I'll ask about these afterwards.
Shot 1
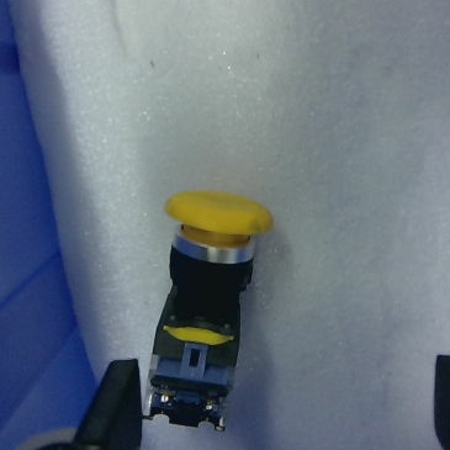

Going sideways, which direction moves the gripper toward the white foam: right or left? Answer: Right.
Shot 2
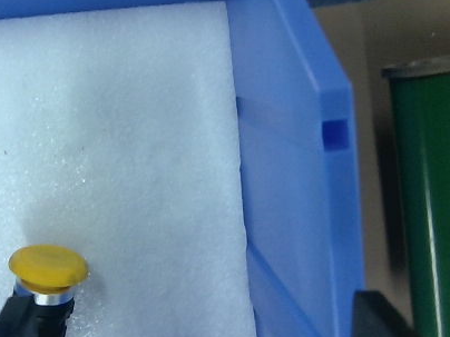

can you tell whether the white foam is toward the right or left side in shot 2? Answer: Left.
